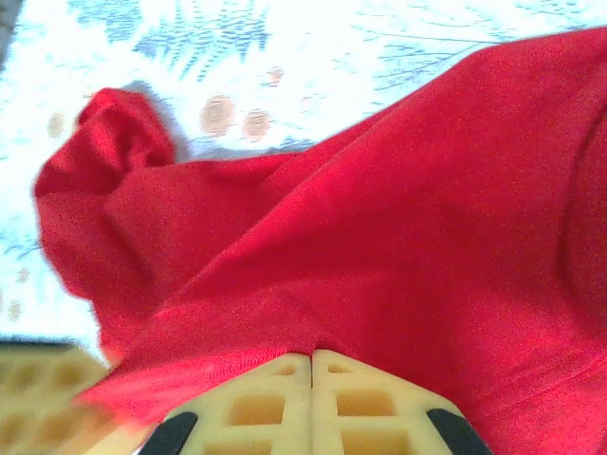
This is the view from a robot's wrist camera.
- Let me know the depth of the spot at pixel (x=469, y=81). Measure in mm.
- Roughly 205mm
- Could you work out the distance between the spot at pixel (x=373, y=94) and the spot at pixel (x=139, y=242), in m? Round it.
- Roughly 0.19m
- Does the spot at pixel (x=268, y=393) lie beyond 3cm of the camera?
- Yes
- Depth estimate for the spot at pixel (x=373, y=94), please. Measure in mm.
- Roughly 245mm
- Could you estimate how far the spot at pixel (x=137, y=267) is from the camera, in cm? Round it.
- Roughly 26cm
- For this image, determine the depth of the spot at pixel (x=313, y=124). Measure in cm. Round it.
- Roughly 26cm
